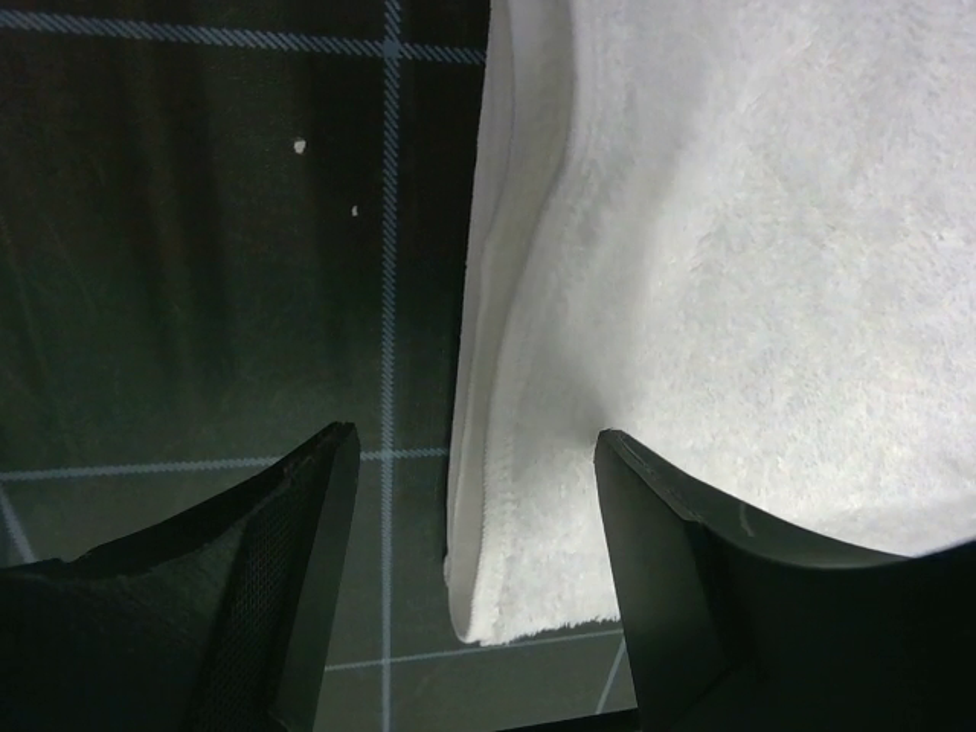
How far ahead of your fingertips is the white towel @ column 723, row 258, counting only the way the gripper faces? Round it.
4 cm from the fingertips.
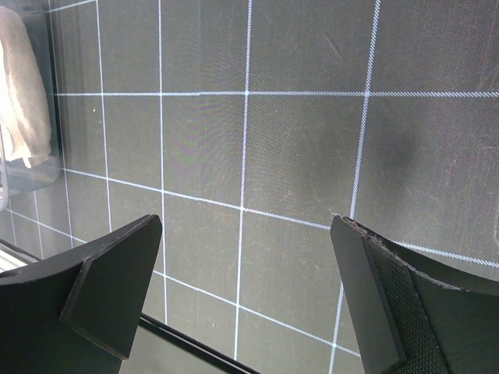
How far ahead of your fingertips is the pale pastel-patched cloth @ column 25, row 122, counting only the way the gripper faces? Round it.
23 cm from the fingertips.
